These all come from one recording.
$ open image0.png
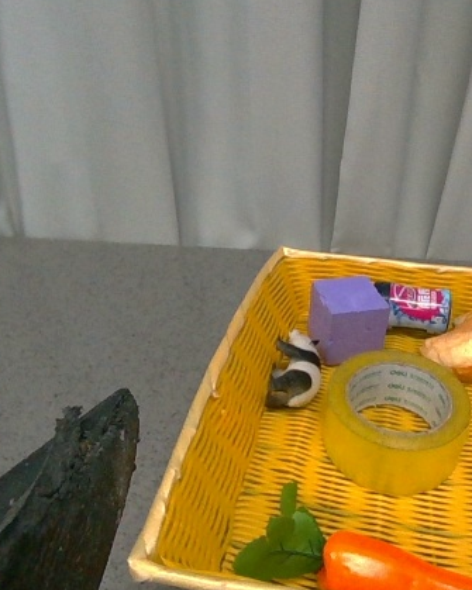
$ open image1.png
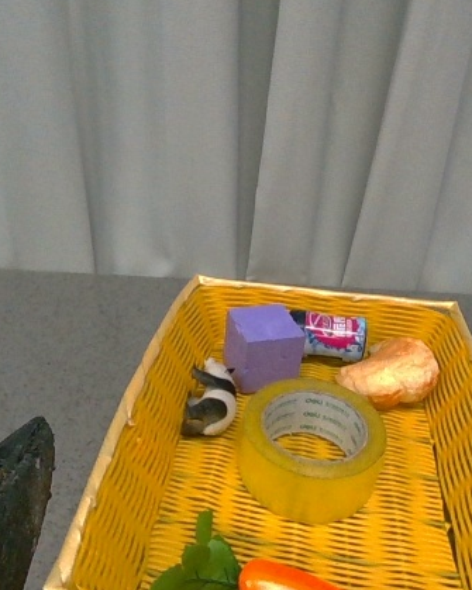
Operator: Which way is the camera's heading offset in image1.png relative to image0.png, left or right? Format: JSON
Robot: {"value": "right"}
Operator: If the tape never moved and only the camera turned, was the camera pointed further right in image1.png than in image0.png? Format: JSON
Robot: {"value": "yes"}
